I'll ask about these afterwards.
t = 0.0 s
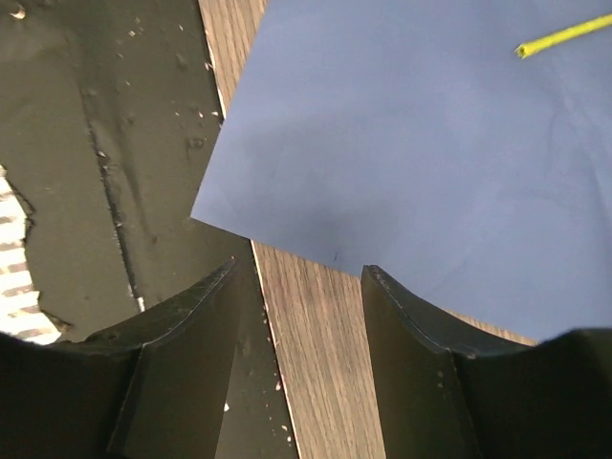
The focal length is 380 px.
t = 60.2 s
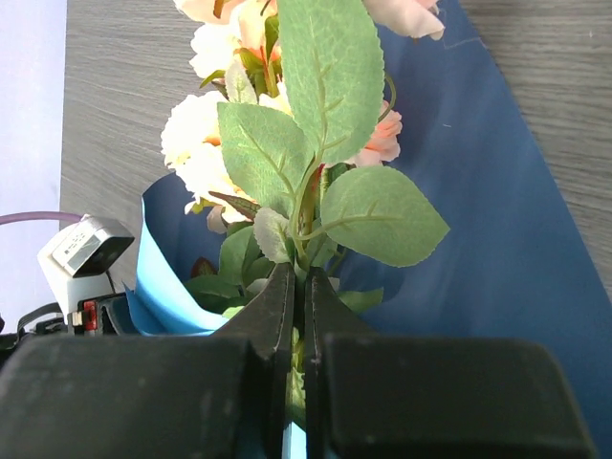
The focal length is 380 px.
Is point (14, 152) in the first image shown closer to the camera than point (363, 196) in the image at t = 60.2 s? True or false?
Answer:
false
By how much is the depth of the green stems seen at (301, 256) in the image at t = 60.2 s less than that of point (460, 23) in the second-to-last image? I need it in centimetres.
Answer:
6.6 centimetres
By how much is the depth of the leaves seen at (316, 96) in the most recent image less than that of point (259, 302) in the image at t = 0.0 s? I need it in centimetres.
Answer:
8.8 centimetres
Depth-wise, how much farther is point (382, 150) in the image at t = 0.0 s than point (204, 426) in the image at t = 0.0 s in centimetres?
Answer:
~9.7 centimetres
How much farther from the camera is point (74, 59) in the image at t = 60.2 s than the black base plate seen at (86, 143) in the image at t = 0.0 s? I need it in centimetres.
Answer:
24.6 centimetres
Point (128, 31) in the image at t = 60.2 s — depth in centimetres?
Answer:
~35.4 centimetres
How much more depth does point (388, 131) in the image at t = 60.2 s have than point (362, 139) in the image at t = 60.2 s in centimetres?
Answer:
~6.0 centimetres
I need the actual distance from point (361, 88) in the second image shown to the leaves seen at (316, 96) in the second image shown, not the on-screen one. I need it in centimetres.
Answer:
~1.3 centimetres
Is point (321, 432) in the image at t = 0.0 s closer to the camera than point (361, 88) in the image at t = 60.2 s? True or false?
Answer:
false
